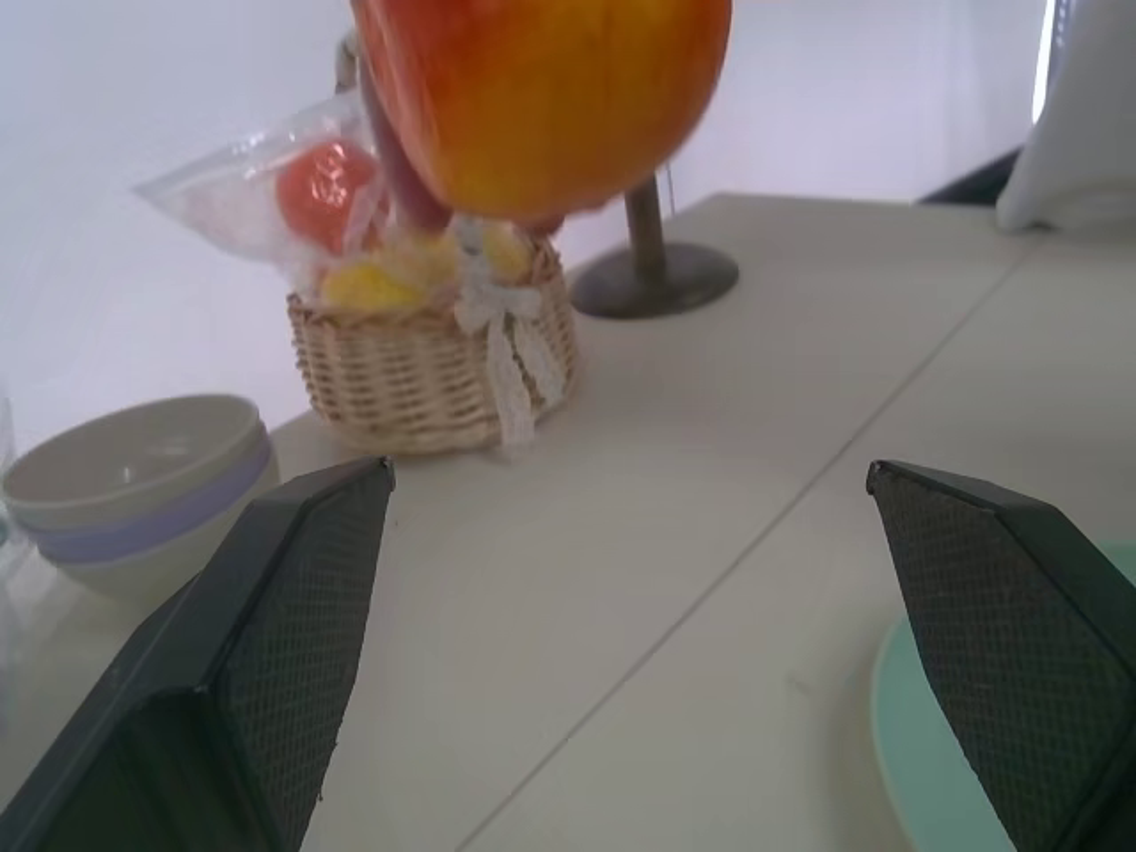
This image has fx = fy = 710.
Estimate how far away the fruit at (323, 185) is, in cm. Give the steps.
True span: about 6.2 cm
Edges: (301, 235), (343, 141)
Span in pixels = sqrt((343 - 301)^2 + (235 - 141)^2) = 103 px
Depth = focal length * true span / span in pixels = 710 * 6.2 / 103 = 42.7 cm
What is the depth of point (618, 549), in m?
0.37
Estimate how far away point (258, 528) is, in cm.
7.3
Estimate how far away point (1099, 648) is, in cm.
6.1
